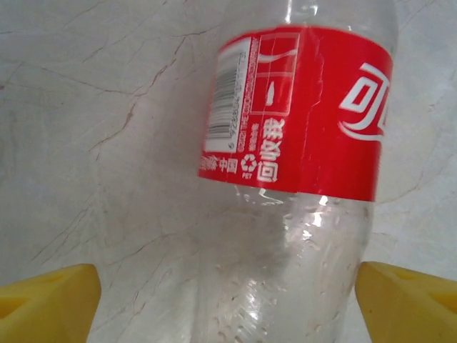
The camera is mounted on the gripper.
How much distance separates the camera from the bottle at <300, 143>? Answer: About 7.4 centimetres.
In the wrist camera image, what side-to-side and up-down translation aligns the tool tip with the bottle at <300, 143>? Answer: Right by 1.9 centimetres, up by 4.7 centimetres.
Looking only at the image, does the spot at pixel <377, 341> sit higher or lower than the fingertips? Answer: Lower.
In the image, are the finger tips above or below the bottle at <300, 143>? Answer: Below.
